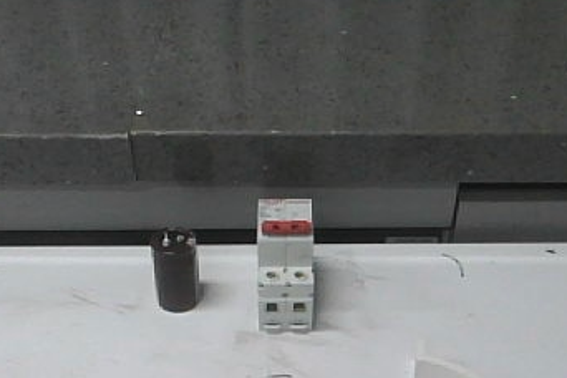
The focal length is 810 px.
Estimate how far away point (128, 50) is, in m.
0.644
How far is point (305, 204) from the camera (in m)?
0.525
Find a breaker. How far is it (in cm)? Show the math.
Position in the image: (284, 218)
Edge pixels: (285, 199), (285, 330)
Size in pixels = 330 - 199 = 131 px
Actual size ≈ 8.5 cm
Distance from the camera = focal length · actual size / size in pixels = 810 · 8.5 / 131 = 52.6 cm
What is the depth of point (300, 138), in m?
0.541
